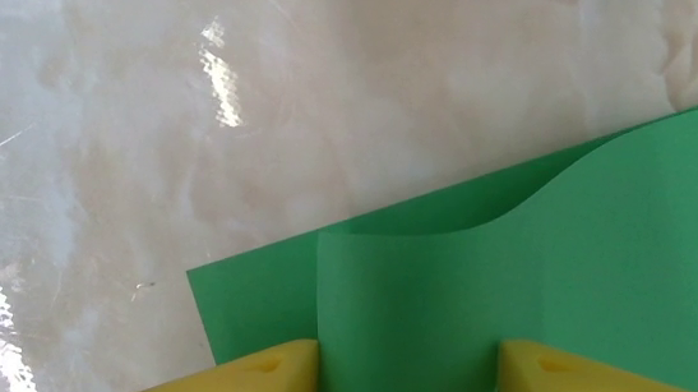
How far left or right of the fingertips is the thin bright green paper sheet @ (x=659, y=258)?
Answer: right: 0.071 m
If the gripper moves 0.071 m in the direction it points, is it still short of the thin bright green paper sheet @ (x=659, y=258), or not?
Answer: nope
